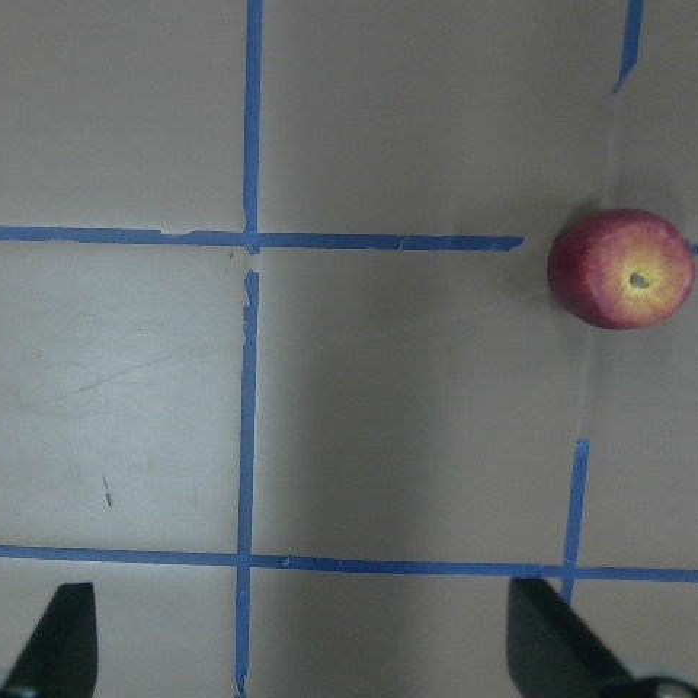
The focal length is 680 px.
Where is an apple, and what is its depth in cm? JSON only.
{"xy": [621, 265], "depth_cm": 41.0}
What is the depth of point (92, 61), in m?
0.436
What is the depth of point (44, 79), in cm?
43.9
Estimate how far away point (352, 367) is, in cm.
47.7
